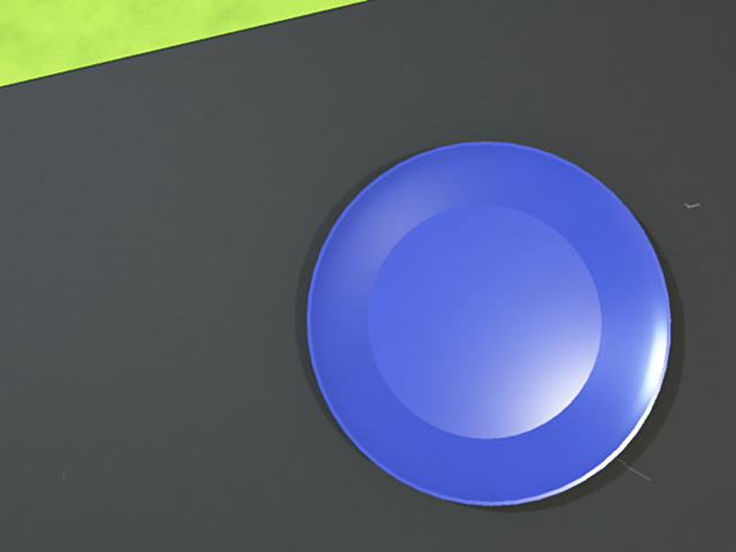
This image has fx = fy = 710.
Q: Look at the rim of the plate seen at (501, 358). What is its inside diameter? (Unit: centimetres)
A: 12.9
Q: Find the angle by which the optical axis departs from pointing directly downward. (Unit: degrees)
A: 6
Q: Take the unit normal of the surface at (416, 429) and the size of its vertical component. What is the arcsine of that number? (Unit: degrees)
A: 68
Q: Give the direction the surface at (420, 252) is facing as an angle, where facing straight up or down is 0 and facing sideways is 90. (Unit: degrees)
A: 0
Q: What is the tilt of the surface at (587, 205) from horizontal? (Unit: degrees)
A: 24
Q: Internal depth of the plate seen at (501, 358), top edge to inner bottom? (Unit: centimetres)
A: 0.9
